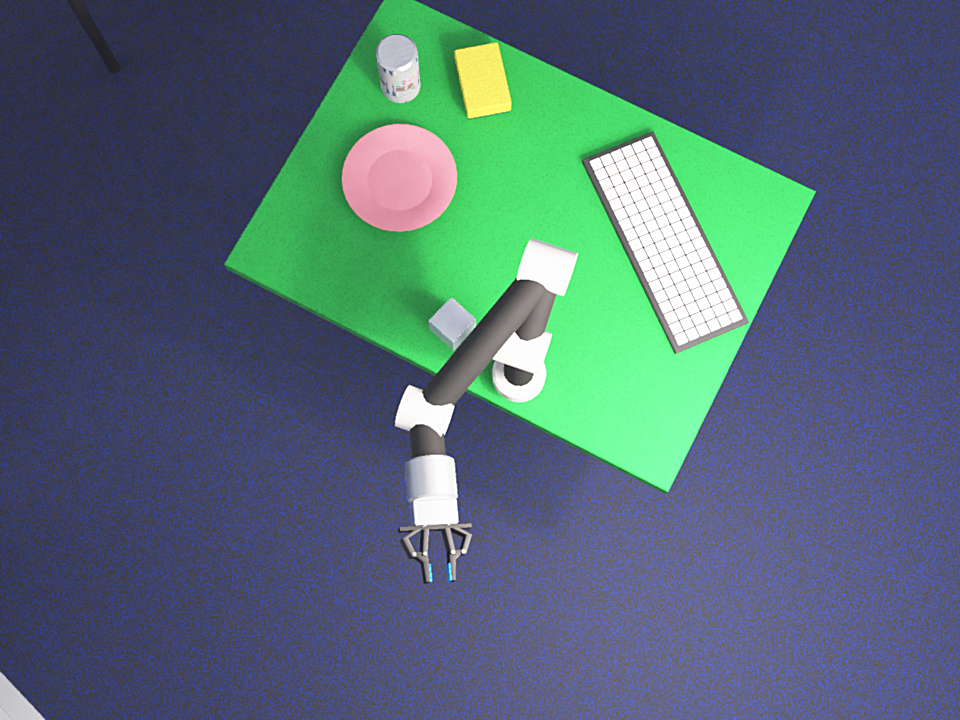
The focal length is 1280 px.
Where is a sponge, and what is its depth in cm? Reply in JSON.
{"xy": [482, 81], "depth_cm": 212.0}
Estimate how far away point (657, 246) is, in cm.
206.8
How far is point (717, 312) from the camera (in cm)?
204.1
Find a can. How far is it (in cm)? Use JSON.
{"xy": [398, 68], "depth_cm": 203.1}
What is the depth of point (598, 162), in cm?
210.4
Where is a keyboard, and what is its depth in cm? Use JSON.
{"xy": [665, 243], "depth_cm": 206.9}
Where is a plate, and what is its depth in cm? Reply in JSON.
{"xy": [399, 177], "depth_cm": 211.1}
